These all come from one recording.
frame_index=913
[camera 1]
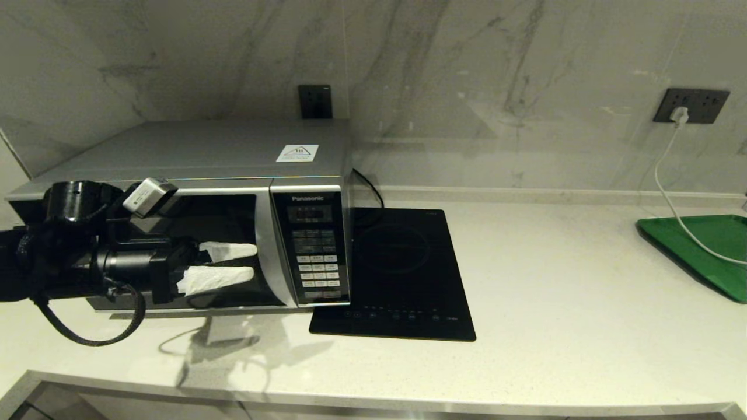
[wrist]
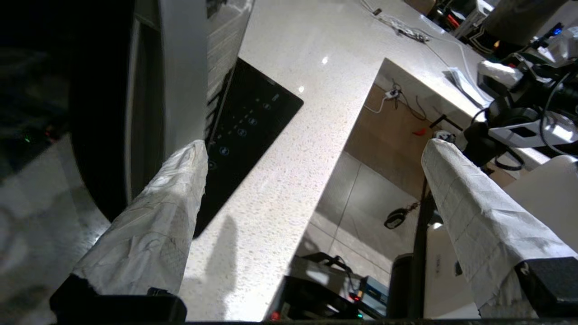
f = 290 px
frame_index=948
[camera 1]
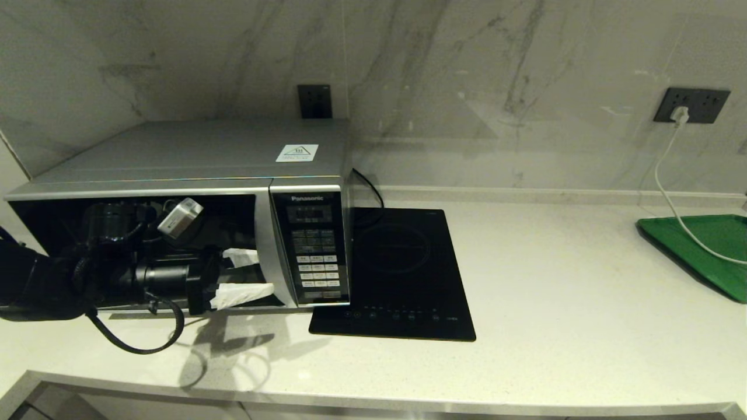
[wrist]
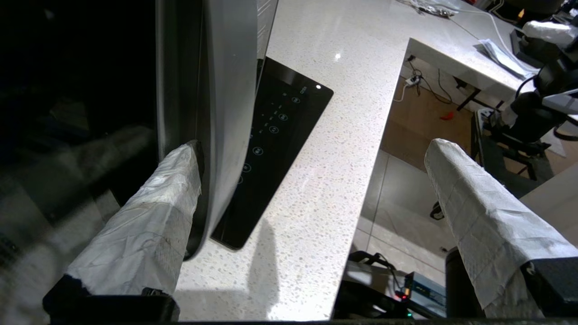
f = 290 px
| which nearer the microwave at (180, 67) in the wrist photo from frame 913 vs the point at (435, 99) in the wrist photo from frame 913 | The microwave at (180, 67) in the wrist photo from frame 913. |
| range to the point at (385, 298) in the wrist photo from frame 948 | 93.5 centimeters. |
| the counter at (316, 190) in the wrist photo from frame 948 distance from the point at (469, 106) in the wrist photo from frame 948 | 232.0 centimeters. |
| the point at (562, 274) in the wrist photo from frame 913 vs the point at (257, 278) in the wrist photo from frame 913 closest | The point at (562, 274) in the wrist photo from frame 913. |
